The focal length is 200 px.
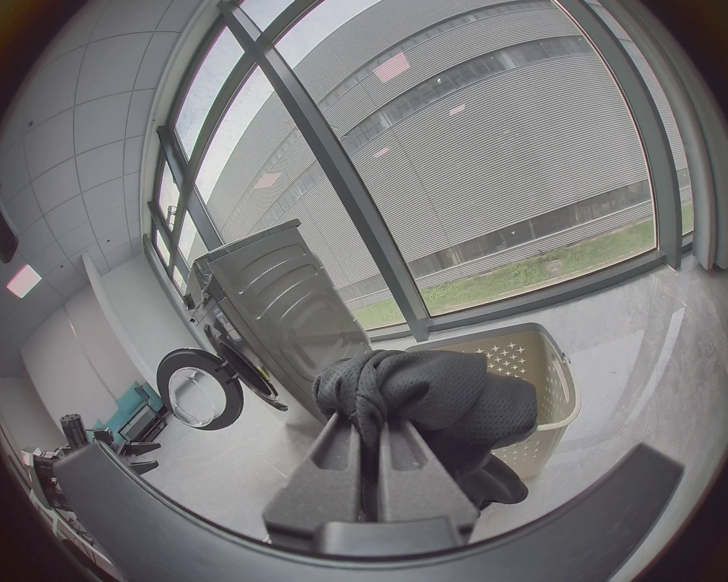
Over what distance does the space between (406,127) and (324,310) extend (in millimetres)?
864

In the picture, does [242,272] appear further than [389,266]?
No

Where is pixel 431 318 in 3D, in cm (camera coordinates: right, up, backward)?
(40.0, -16.7, -113.4)

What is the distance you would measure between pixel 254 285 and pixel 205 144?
5.590ft

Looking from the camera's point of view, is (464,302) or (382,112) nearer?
(382,112)

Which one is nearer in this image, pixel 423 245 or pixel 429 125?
pixel 429 125

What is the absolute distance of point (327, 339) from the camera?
2.202 ft

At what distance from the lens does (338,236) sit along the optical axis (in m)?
1.118

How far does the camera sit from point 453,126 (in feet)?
2.092

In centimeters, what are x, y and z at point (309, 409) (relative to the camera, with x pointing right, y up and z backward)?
(-16.8, -36.4, -53.8)

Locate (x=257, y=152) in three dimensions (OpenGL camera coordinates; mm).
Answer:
(-700, 906, -1027)

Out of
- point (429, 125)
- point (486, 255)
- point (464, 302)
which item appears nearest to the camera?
point (429, 125)

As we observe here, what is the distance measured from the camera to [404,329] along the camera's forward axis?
1203 mm

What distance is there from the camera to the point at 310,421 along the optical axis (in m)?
0.605

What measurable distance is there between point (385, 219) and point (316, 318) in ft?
2.053

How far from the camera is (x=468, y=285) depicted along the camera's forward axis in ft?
3.187

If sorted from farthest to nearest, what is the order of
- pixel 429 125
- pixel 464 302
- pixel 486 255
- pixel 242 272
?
pixel 464 302 → pixel 486 255 → pixel 429 125 → pixel 242 272

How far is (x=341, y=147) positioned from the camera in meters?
0.849

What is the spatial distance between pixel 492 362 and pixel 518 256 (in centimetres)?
64.4

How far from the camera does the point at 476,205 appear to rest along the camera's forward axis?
771 millimetres

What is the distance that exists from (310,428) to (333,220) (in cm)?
104.0

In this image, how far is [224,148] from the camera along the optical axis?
3.626ft

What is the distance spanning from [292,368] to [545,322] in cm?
103.1
